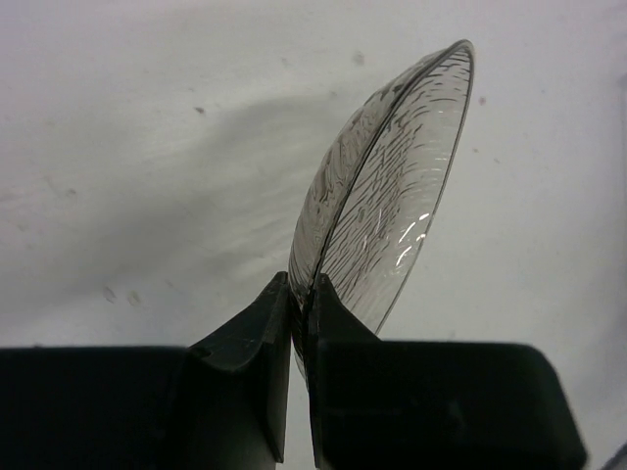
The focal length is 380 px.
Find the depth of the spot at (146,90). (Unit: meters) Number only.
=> 0.172
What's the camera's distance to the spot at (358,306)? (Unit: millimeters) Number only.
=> 198
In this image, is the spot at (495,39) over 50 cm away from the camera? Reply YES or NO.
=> NO
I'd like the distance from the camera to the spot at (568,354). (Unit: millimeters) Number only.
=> 396
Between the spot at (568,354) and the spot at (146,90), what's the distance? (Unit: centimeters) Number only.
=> 44.9
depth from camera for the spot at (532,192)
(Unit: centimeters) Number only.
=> 31.6
